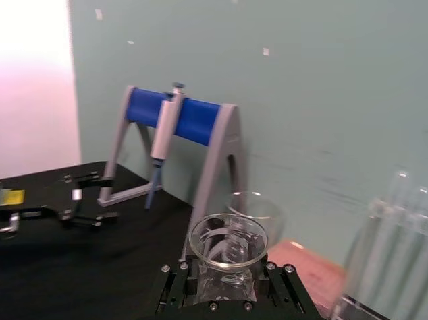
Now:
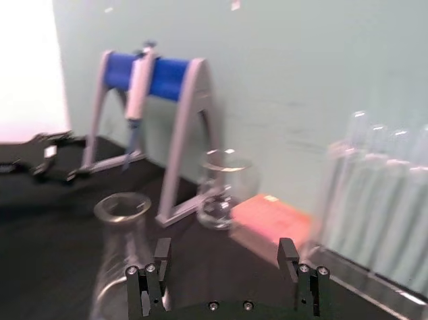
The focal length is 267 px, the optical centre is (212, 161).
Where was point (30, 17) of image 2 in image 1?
[50, 45]
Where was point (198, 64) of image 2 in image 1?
[230, 110]
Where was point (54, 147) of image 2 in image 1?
[80, 190]
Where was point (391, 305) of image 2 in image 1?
out of view
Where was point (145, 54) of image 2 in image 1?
[174, 95]
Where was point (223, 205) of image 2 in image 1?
hidden
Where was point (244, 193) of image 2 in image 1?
[271, 240]
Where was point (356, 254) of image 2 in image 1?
[391, 312]
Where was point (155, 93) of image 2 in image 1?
[182, 133]
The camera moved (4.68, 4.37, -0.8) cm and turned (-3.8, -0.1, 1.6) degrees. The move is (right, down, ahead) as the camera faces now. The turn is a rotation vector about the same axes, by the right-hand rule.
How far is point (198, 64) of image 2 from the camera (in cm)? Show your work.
Match in image 1: (230, 110)
Lens distortion: small
Without the rotation = (230, 110) rotated by (3.8, 0.1, -1.6) degrees = (229, 91)
Disparity in x = 229 - 198 = 31 px
Pixels from centre = 229 - 212 = 17 px
Depth = (focal length * move right - pixels from centre * move ahead) / disparity = (267 * 4.68 - 17 * (-0.8)) / 31 = (1249.56 - (-13.6)) / 31 = 1263.16 / 31 = 40.7 cm
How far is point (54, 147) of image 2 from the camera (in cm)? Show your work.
Match in image 1: (80, 190)
Lens distortion: small
Without the rotation = (80, 190) rotated by (3.8, 0.1, -1.6) degrees = (82, 176)
Disparity in y = 176 - 147 = 29 px
Pixels from centre = 176 - 161 = 15 px
Depth = (focal length * move down - pixels from centre * move ahead) / disparity = (267 * 4.37 - 15 * (-0.8)) / 29 = (1166.79 - (-12)) / 29 = 1178.79 / 29 = 40.6 cm
